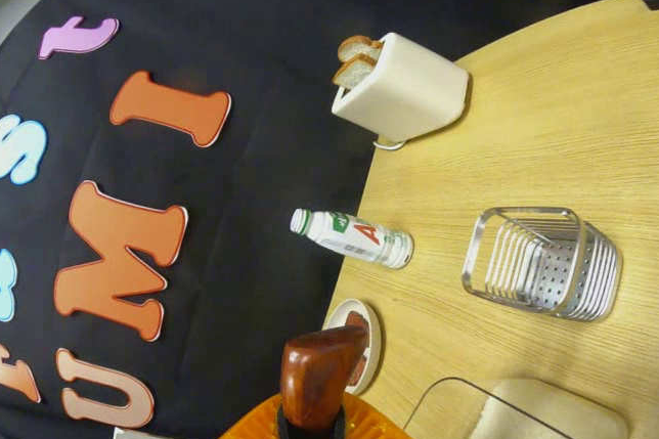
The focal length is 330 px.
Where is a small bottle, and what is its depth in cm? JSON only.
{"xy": [356, 238], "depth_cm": 44.8}
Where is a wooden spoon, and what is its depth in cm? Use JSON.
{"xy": [317, 372], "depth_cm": 10.0}
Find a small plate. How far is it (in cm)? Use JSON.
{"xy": [356, 353], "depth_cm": 10.6}
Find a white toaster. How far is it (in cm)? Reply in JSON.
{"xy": [404, 89], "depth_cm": 37.4}
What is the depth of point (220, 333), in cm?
77.2
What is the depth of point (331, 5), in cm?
66.7
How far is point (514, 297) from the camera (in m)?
0.24
